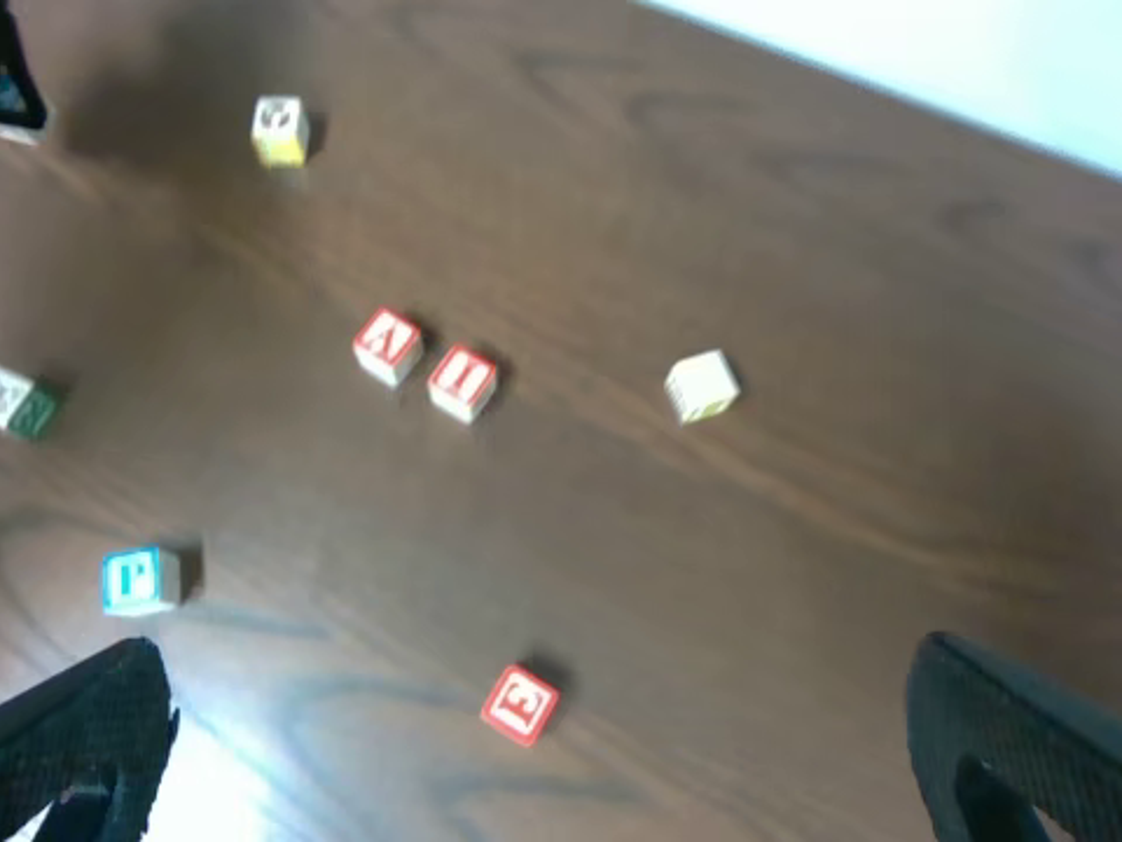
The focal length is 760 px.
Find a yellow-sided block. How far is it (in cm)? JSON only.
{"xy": [281, 125], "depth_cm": 51.4}
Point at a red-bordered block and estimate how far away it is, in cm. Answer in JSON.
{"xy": [520, 705], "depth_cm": 39.0}
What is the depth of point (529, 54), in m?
0.580
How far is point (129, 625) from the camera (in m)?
0.428
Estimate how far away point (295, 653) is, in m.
0.425
